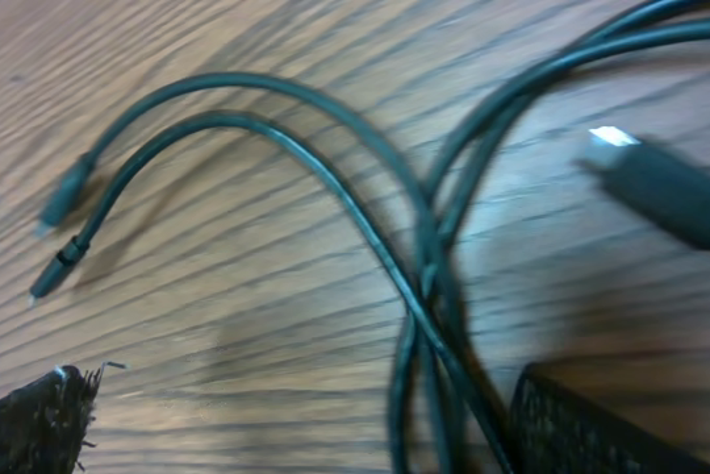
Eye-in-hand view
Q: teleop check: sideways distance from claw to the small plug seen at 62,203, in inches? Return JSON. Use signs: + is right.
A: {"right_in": -3.7}
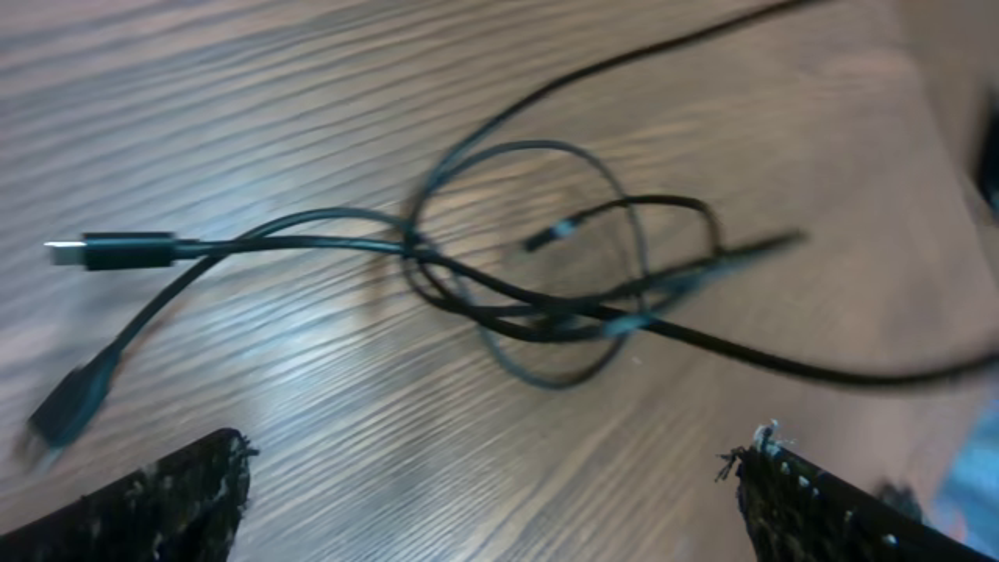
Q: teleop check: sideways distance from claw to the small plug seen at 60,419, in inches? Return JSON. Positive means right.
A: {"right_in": -6.2}
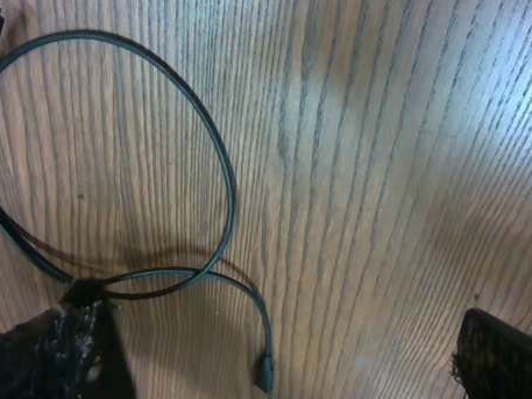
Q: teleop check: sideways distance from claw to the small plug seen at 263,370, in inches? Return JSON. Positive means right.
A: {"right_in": -0.5}
